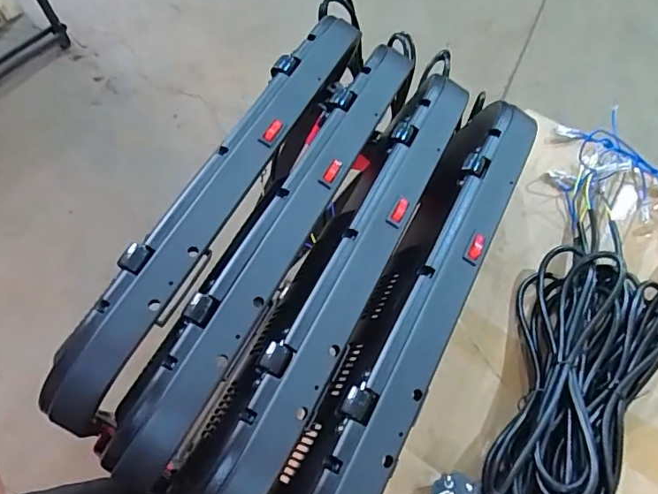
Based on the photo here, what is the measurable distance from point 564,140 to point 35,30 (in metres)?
2.001

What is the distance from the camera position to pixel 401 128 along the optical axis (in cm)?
47.3

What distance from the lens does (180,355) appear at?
36.1 cm

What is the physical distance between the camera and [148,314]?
383mm

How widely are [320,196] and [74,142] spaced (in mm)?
1647

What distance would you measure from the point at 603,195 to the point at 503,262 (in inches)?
5.94

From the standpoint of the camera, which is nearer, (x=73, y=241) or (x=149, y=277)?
(x=149, y=277)

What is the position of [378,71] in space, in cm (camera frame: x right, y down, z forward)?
(4.7, -16.6, 47.8)

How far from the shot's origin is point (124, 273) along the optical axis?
0.383m

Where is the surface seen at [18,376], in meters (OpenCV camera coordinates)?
(-0.916, 0.383, 1.487)

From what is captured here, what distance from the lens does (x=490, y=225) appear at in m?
0.431

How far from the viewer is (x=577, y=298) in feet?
1.594

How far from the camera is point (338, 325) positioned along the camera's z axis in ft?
1.262

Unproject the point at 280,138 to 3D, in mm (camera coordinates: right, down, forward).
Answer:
(-44, -98, 456)

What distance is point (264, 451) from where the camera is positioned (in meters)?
0.349

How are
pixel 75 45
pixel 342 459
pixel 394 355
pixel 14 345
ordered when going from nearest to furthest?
1. pixel 342 459
2. pixel 394 355
3. pixel 14 345
4. pixel 75 45

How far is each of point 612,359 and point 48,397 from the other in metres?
0.489

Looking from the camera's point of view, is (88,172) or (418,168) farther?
(88,172)

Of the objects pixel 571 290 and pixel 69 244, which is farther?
pixel 69 244

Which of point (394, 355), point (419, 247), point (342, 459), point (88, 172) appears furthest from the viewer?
point (88, 172)

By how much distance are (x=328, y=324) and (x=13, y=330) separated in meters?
1.499

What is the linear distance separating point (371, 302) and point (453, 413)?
135 mm

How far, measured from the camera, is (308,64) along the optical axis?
0.483 meters
